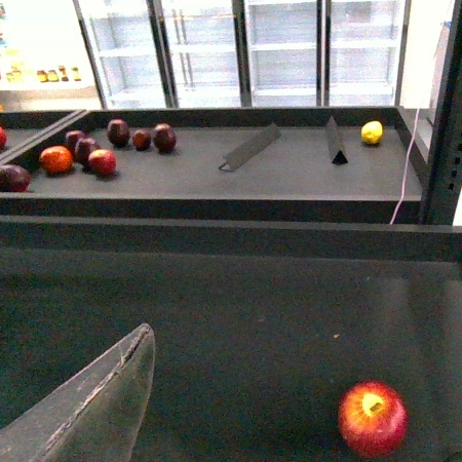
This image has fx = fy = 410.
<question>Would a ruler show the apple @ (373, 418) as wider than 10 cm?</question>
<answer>No</answer>
